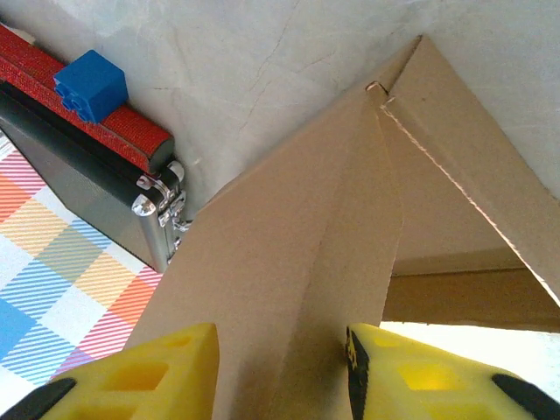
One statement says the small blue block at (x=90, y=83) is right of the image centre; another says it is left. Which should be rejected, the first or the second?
the first

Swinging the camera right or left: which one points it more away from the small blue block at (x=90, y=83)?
right

